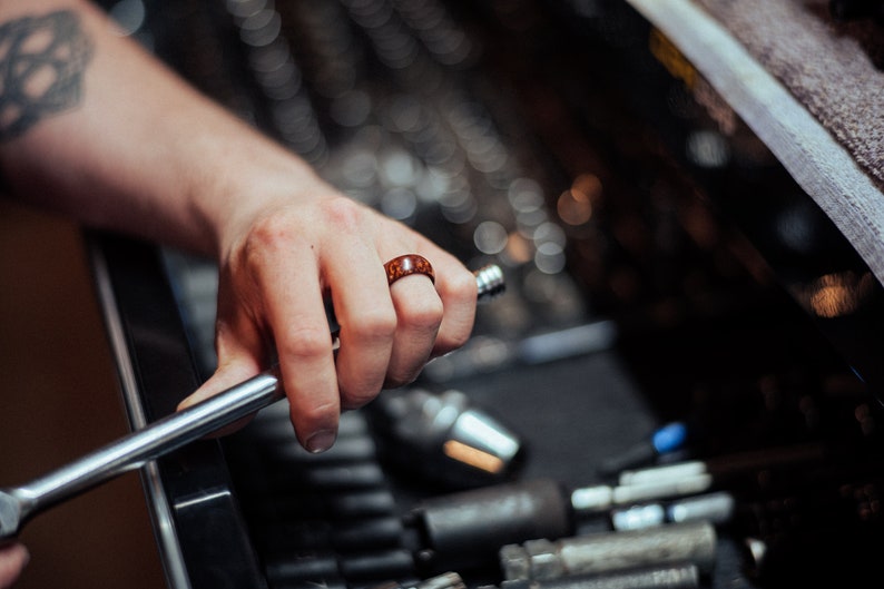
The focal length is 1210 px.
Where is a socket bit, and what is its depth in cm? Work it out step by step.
Pixel: (612, 551)
Edge pixels: (501, 562), (715, 542)
Apparent size = √((715 - 501)² + (562 - 542)²) = 215 px
Physical size ≈ 7.5 cm
Distance from the camera = focal length × physical size / apparent size = 1210 × 7.5 / 215 = 42.2 cm
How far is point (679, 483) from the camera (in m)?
0.466
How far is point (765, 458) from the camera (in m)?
0.467
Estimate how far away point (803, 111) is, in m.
0.420
